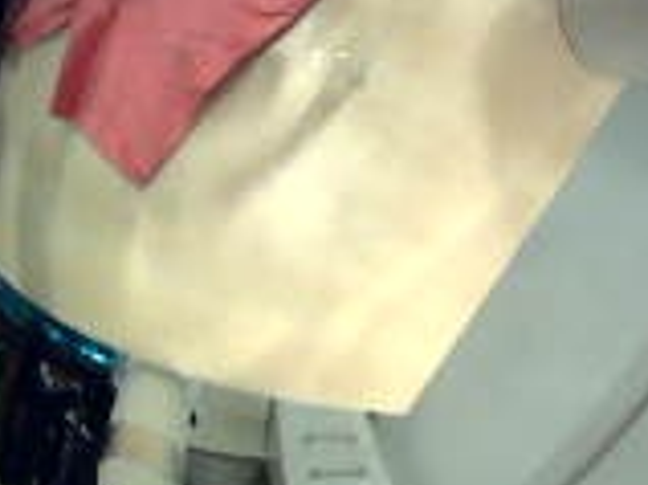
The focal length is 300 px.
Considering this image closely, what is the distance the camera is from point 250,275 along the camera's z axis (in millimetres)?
319

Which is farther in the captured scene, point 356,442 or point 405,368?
point 356,442

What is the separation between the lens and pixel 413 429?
1014 mm

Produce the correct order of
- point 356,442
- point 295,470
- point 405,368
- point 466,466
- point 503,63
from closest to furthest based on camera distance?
point 503,63 < point 405,368 < point 466,466 < point 295,470 < point 356,442

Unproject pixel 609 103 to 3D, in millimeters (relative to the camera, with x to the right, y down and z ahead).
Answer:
(333, -197, 252)

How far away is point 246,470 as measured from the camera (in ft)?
4.928

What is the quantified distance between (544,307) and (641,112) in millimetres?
674

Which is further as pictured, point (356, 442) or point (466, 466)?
point (356, 442)

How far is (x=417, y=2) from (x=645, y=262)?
70.9 cm

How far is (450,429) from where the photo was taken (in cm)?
84.1

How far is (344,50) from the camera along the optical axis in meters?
0.246

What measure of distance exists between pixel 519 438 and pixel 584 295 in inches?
17.20

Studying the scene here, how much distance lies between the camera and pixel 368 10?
23.3cm

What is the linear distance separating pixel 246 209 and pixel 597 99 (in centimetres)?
41.3

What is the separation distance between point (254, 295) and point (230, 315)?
36mm

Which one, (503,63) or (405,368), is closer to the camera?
(503,63)

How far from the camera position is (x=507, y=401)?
67.4cm

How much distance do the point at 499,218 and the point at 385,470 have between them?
1.054 m

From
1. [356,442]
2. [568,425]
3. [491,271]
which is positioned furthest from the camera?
[356,442]

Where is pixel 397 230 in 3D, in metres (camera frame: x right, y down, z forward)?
(0.072, -0.013, 0.311)

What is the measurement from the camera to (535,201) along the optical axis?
304 mm

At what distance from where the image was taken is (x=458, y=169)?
28.8cm

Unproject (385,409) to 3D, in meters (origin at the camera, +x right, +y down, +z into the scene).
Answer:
(0.069, 0.240, 0.412)
